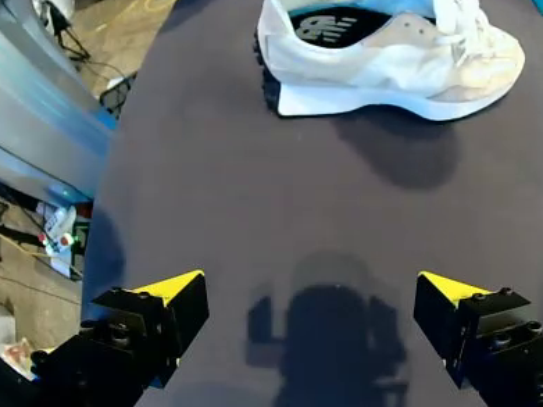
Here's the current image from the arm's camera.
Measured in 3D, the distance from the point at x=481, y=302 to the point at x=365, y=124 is 0.233 metres.
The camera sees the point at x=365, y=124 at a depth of 0.270 metres.
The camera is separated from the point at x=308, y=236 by 0.256 metres.
